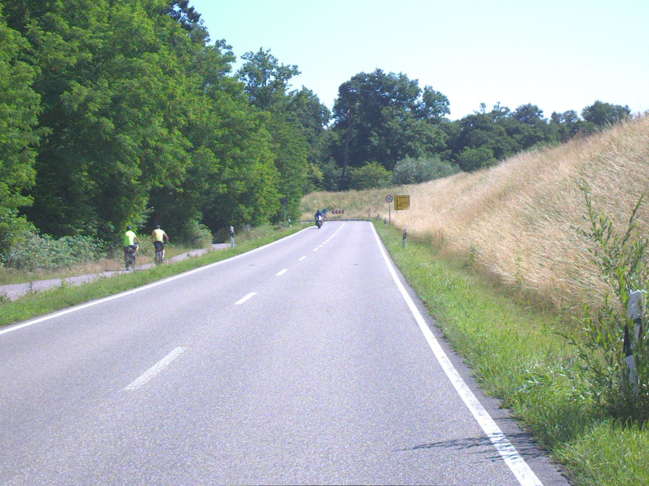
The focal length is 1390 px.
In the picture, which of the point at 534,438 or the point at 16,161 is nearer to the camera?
the point at 534,438

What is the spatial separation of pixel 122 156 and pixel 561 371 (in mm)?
42124

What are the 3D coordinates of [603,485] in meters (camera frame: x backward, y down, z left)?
(-7.52, 1.31, -1.51)

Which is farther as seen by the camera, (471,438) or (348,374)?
(348,374)

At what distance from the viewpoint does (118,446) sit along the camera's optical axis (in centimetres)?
925

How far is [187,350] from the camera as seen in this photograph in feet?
52.5

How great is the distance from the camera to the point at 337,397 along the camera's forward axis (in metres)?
11.9

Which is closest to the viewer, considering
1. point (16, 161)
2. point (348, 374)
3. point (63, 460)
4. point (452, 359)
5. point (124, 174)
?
point (63, 460)

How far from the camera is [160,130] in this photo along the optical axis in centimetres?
5382

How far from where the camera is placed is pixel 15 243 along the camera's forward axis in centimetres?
4394

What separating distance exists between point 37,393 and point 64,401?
567 mm

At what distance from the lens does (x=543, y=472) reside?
8347 mm

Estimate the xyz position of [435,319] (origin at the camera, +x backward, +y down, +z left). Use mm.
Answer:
(-20558, 1124, -1646)

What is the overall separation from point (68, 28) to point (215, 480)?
4543 cm

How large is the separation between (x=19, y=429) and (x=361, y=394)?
317cm

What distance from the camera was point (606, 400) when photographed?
30.3 feet

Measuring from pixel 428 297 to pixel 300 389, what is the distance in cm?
1348

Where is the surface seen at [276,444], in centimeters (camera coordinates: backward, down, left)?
(-940, 135, 32)

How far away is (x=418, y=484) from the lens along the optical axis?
804 centimetres

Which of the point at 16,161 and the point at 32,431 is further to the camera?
the point at 16,161

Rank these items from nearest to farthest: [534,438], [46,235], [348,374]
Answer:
1. [534,438]
2. [348,374]
3. [46,235]

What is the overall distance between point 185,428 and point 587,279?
39.1 ft

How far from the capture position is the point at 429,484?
8016mm
